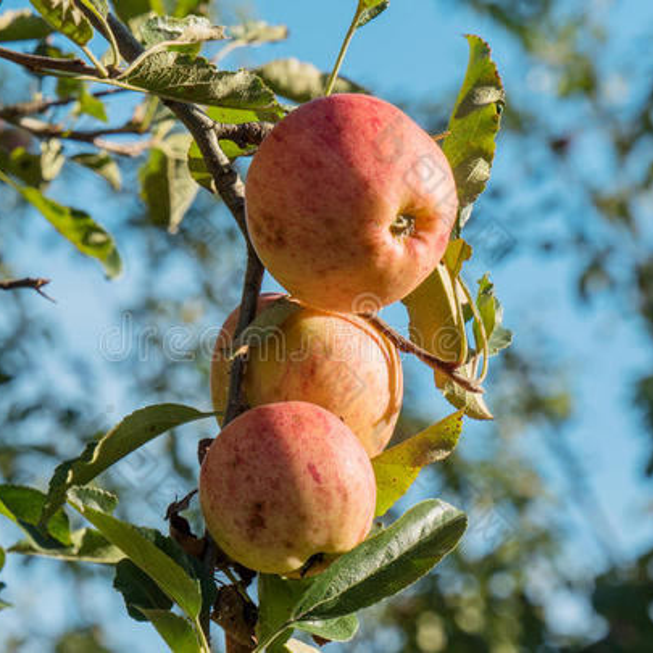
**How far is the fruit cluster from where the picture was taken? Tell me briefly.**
Roughly 19.3 in.

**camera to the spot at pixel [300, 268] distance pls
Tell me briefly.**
Approximately 18.0 in.

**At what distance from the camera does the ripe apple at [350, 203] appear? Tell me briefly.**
Estimated at 17.9 in.

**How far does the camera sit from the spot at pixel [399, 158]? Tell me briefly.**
That's 18.1 in.

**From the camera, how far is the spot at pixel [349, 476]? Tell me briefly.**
Its depth is about 17.7 in.

